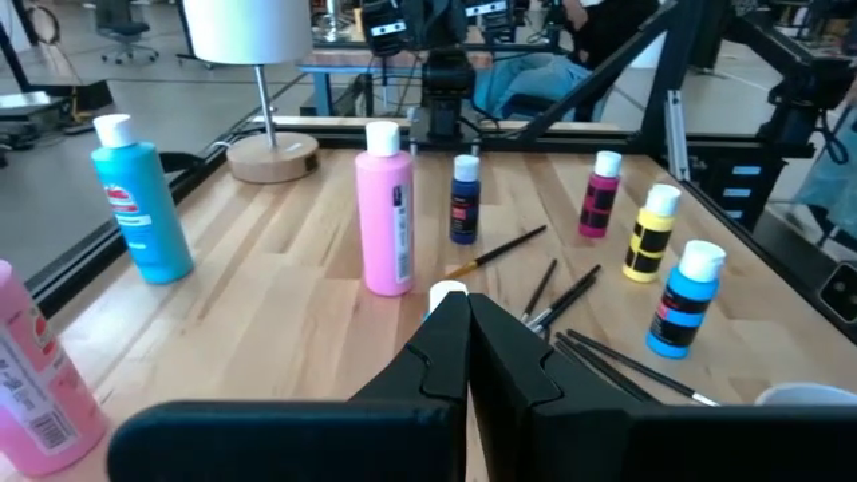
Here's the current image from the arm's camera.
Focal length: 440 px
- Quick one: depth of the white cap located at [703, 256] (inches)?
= 12.4
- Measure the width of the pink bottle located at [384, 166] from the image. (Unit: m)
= 0.047
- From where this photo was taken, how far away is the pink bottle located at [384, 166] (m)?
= 0.357
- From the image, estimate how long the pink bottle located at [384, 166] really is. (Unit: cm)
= 16.3
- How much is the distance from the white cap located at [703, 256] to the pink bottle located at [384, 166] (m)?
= 0.252
